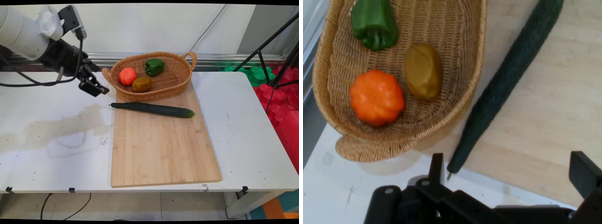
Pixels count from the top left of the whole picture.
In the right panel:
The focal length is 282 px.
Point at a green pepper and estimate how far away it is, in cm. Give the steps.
Location: (373, 23)
Edge pixels: (351, 25), (396, 25)
Apparent size = 396 - 351 = 45 px
Physical size ≈ 7.1 cm
Distance from the camera = focal length * physical size / apparent size = 282 * 7.1 / 45 = 44.5 cm
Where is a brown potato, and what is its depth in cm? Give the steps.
Location: (423, 70)
Edge pixels: (423, 43), (423, 99)
Apparent size = 99 - 43 = 56 px
Physical size ≈ 8.4 cm
Distance from the camera = focal length * physical size / apparent size = 282 * 8.4 / 56 = 42.3 cm
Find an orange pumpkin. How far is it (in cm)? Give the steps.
Location: (377, 97)
Edge pixels: (365, 73), (388, 123)
Apparent size = sqrt((388 - 365)^2 + (123 - 73)^2) = 55 px
Physical size ≈ 8.3 cm
Distance from the camera = focal length * physical size / apparent size = 282 * 8.3 / 55 = 42.6 cm
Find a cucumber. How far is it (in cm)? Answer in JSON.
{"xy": [508, 84], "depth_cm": 41.6}
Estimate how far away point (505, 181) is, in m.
0.409
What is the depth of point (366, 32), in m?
0.462
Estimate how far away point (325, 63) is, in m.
0.452
